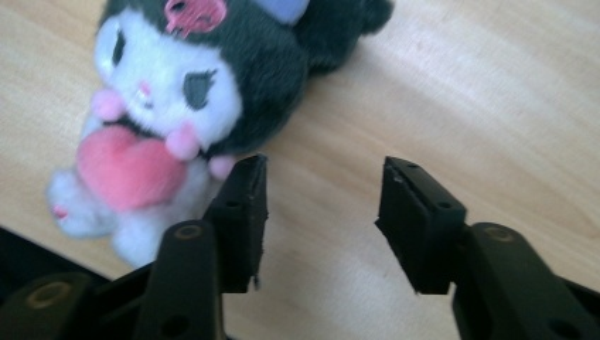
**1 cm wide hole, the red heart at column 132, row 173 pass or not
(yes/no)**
No

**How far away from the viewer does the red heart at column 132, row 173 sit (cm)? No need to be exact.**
I'd estimate 9 cm.

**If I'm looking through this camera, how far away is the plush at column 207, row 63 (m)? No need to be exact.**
Somewhere near 0.09 m.

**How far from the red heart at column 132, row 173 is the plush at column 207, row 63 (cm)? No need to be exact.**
Around 4 cm, point to point.

